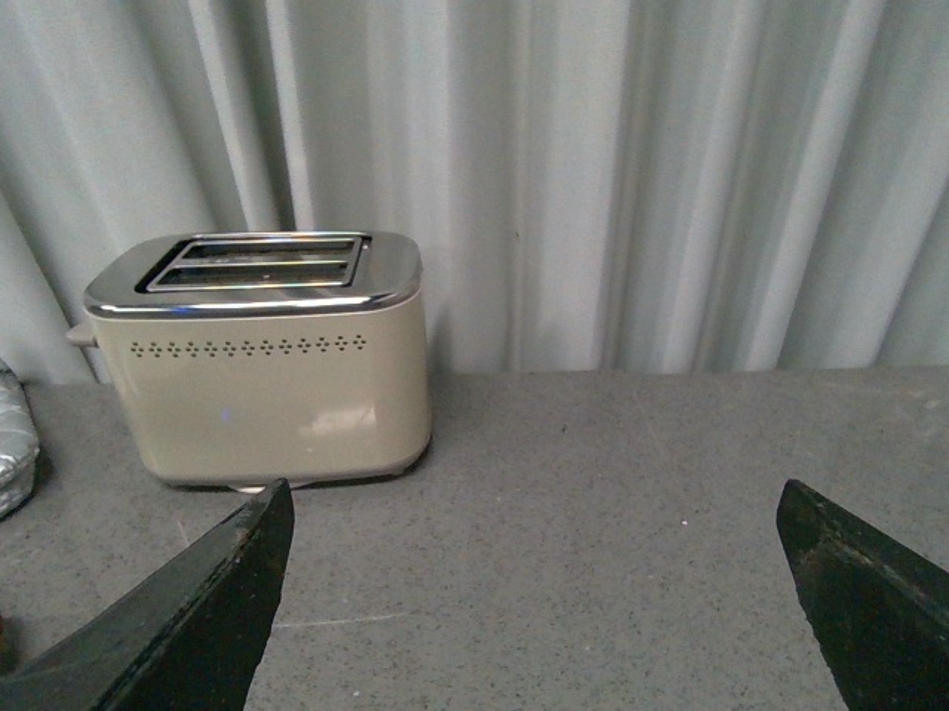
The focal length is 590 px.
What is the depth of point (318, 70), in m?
0.55
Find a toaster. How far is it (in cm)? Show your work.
Location: (264, 351)
Edges: (107, 367), (425, 349)
Size in pixels = √((425 - 107)² + (367 - 349)²) = 319 px
Actual size ≈ 23.9 cm
Distance = focal length · actual size / size in pixels = 590 · 23.9 / 319 = 44.2 cm
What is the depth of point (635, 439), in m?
0.58
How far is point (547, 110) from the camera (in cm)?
57.2
